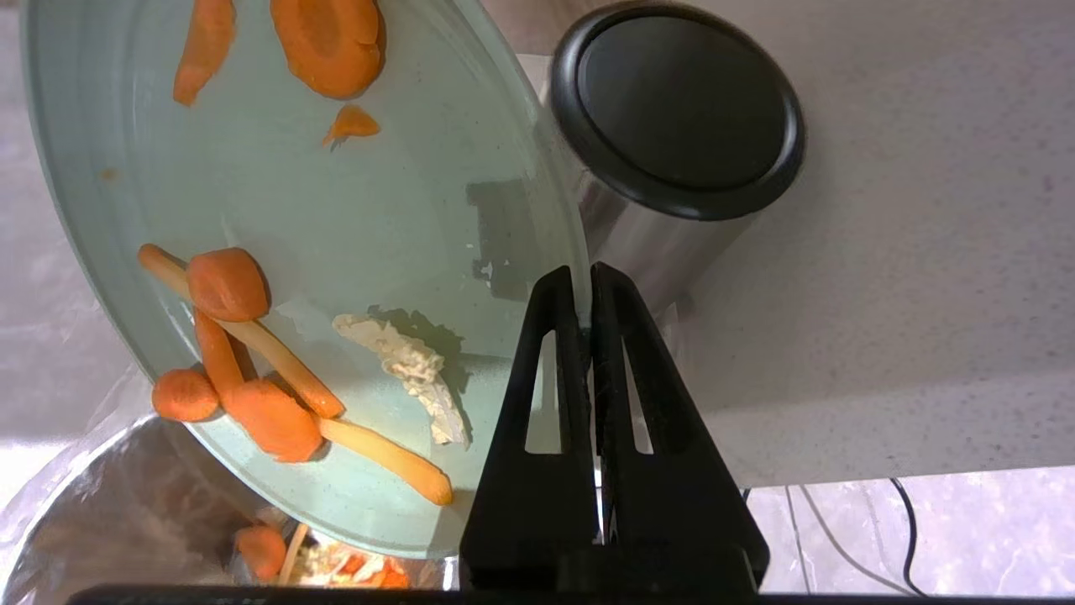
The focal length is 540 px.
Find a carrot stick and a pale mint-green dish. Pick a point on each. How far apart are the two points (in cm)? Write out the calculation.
Carrot stick: at (345, 434), depth ≈ 19.3 cm
Pale mint-green dish: at (416, 219), depth ≈ 16.0 cm
Difference across the image ≈ 7.8 cm
Depth difference = 19.3 - 16.0 = 3.3 cm
Distance = √(difference across the image² + depth difference²) = √(7.8² + 3.3²) = 8.5 cm
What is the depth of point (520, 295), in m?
0.150
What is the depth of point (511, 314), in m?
0.154
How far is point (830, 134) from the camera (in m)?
0.426
